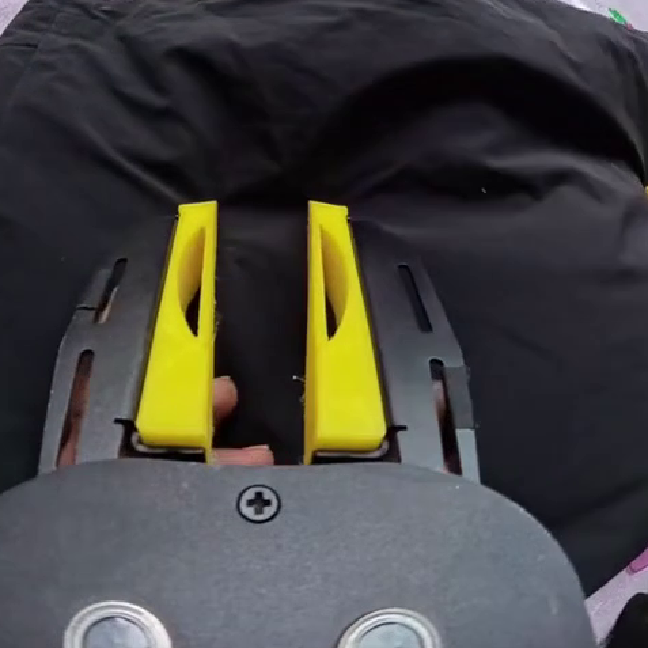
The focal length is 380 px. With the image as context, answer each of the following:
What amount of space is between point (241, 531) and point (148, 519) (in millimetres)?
15

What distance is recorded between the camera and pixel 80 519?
0.05 metres

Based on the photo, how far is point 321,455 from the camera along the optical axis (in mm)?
82

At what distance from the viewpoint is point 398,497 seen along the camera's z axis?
66 mm

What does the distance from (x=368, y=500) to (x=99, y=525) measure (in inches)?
1.76

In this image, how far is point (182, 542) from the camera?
56 mm

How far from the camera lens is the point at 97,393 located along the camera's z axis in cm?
7.6

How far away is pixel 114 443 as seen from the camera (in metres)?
0.07

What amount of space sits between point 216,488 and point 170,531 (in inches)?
0.42

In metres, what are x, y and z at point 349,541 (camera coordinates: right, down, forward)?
(0.006, 0.036, 0.061)

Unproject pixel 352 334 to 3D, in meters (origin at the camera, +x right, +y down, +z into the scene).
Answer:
(0.007, 0.003, 0.098)

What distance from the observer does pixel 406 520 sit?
2.52 inches

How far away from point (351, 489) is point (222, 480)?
22mm

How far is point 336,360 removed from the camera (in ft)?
0.30

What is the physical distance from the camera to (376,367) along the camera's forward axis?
9.3 centimetres

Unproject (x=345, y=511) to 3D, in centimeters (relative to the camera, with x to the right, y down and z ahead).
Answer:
(0.5, 3.2, 6.4)

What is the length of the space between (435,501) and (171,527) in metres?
0.04
